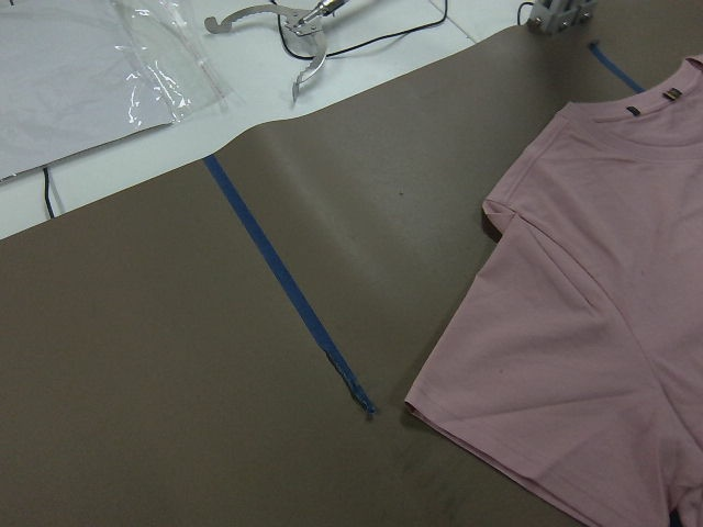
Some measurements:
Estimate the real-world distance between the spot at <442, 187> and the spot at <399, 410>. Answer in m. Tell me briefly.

Approximately 0.190 m.

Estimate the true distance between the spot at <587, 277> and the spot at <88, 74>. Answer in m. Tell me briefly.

Best guess: 0.587 m.

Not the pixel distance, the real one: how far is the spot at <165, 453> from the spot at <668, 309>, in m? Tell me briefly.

approx 0.365 m

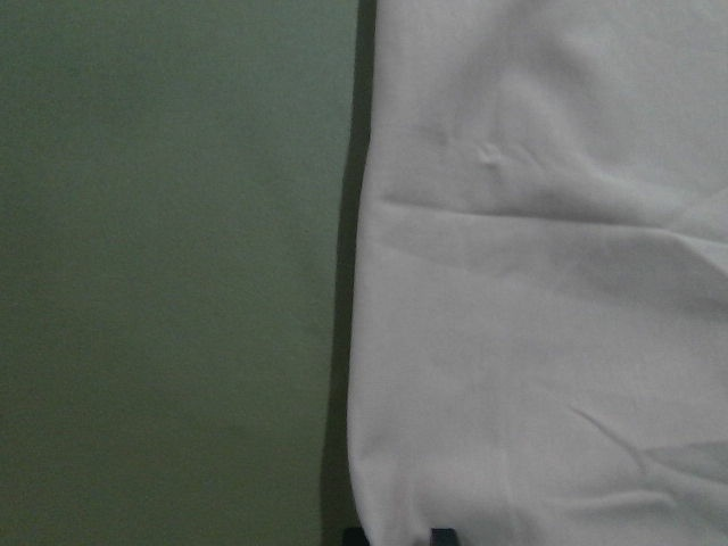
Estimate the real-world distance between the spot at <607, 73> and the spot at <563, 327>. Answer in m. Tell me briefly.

Approximately 0.088 m.

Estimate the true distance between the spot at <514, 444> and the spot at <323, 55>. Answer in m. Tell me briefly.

Best guess: 0.133 m.

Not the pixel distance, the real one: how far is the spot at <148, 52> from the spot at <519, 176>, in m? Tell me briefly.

approx 0.117 m

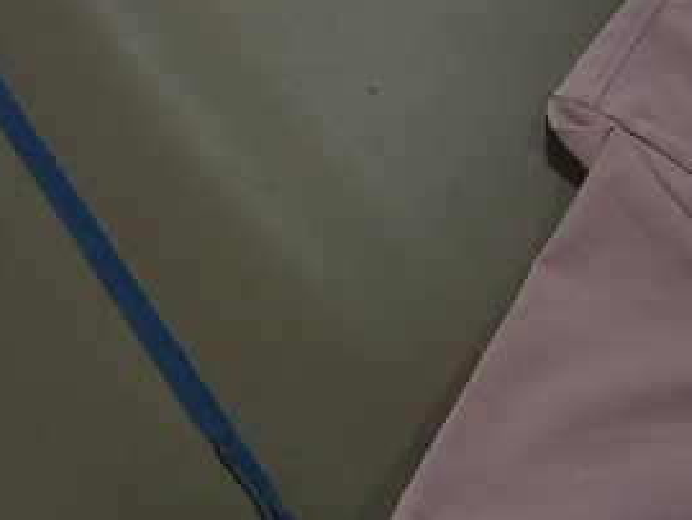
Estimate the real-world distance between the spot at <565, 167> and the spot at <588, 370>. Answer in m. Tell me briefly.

Approximately 0.082 m.

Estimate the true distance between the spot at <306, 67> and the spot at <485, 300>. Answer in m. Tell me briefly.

Best guess: 0.117 m.

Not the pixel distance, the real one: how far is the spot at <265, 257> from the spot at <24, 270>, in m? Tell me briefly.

approx 0.082 m

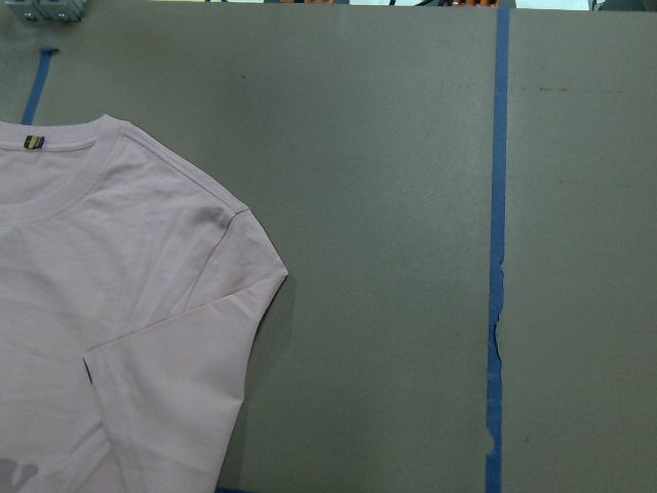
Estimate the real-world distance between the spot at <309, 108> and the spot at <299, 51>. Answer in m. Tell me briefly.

Approximately 0.056 m.

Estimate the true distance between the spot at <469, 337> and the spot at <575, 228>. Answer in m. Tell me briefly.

Best guess: 0.113 m.

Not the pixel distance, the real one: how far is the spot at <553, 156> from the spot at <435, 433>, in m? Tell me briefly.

approx 0.224 m

